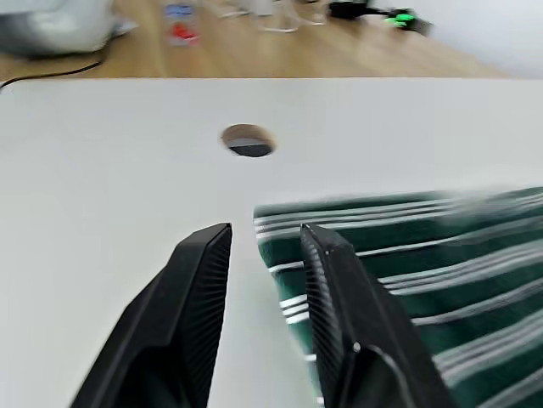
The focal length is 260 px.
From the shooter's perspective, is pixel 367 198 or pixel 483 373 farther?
pixel 367 198

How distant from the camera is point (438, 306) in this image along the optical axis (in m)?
0.145

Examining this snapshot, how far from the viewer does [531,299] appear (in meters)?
0.157

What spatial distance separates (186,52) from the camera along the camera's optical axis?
33.1 cm

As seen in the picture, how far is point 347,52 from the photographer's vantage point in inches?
17.21

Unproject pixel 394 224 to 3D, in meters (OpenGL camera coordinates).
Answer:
(0.084, -0.005, -0.179)

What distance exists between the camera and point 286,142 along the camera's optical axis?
0.757ft

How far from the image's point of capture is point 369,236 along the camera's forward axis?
169mm

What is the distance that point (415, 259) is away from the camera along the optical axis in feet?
0.534

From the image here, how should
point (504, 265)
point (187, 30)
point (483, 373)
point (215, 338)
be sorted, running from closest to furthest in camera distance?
point (215, 338) < point (483, 373) < point (504, 265) < point (187, 30)

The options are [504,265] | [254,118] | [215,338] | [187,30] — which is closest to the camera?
[215,338]

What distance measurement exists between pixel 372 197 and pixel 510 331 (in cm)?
11.0

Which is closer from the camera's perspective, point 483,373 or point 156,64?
point 483,373

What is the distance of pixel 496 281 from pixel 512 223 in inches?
2.70

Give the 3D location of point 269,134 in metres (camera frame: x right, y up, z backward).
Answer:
(-0.004, 0.076, -0.235)

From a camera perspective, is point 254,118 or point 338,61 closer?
point 254,118

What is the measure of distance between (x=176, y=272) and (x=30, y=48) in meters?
0.330

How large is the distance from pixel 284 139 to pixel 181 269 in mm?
190

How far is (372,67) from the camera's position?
0.407 meters

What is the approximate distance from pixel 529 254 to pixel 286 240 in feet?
0.580

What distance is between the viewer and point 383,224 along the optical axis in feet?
0.584

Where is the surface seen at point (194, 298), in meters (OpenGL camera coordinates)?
(-0.018, -0.019, -0.060)

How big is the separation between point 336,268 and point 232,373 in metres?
0.078
